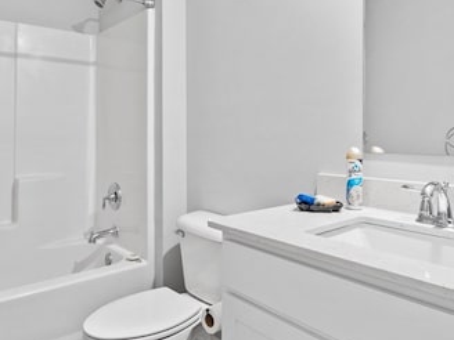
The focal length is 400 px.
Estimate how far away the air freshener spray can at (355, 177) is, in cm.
131.0
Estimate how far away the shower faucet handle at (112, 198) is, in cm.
237.9
